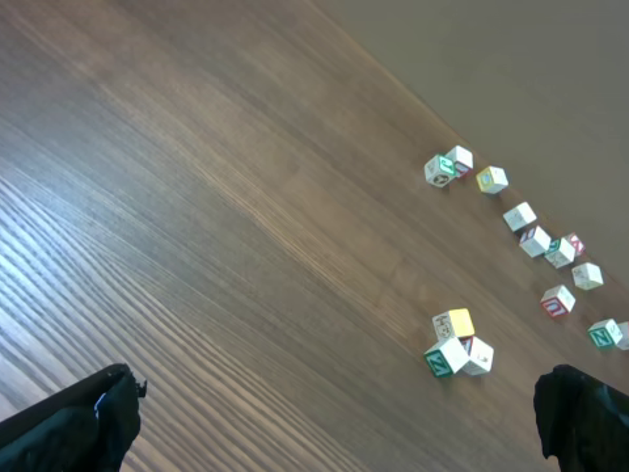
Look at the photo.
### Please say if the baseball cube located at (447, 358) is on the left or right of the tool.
Right.

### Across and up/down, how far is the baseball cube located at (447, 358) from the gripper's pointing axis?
Right by 0.107 metres, then down by 0.235 metres.

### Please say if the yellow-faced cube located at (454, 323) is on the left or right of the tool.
Right.

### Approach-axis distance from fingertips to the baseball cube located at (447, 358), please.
About 0.270 metres.

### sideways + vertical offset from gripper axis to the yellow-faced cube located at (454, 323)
Right by 0.119 metres, then down by 0.217 metres.

